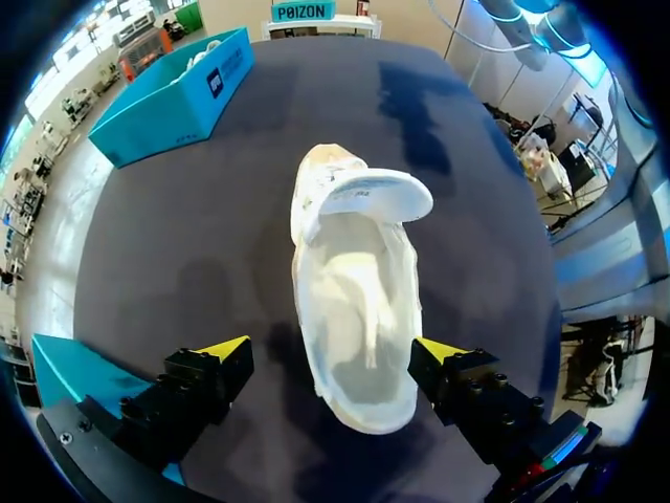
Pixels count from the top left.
Which is closer to the camera if you compare the surface at (x=157, y=336) and the surface at (x=489, y=157)?
The surface at (x=157, y=336)

What is the direct line distance between the surface at (x=157, y=336) and the surface at (x=175, y=152)?
0.329 m

Depth order question: does the surface at (x=175, y=152) come after the surface at (x=461, y=107) going away from the camera?
No

How far away does the surface at (x=449, y=299) sit from the point where this was shot?
0.239 m

depth of the surface at (x=438, y=244)
0.260 m

If I'm looking through this camera, how far away is the surface at (x=447, y=329)?
0.227 m

what's the real distance the surface at (x=438, y=244) to the surface at (x=461, y=107)
0.400 m

